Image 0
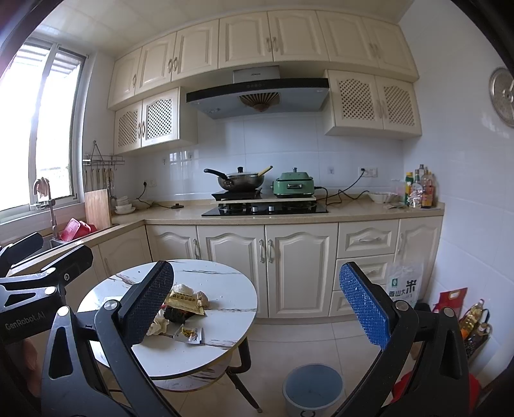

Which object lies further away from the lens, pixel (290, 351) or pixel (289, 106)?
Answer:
pixel (289, 106)
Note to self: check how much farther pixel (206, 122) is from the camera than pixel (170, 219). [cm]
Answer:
44cm
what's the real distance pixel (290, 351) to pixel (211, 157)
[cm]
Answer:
158cm
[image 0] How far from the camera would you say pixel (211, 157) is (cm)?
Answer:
162cm
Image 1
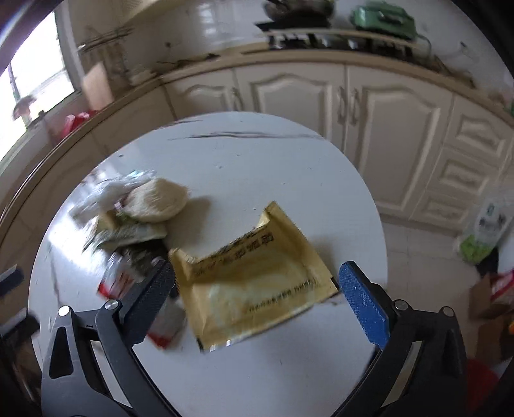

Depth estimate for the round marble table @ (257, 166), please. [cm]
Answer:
23cm
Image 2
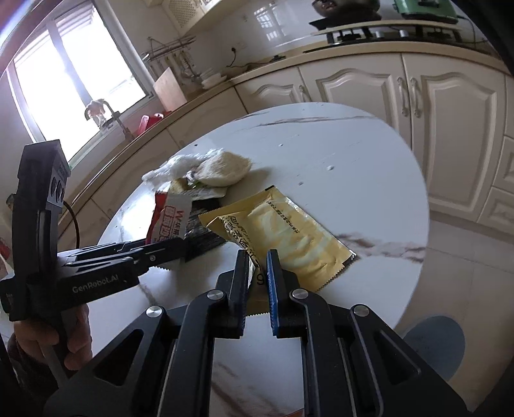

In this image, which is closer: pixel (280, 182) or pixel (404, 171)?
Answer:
pixel (404, 171)
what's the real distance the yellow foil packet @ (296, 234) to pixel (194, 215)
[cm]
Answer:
12cm
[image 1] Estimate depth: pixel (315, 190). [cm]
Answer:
19cm
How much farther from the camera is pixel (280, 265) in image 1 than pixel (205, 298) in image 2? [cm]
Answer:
6cm
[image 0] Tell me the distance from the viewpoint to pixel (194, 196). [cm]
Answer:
169cm
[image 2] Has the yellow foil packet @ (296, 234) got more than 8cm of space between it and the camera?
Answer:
yep
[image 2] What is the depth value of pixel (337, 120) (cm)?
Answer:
25cm
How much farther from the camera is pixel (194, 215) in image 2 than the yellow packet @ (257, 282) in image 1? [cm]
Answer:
8cm
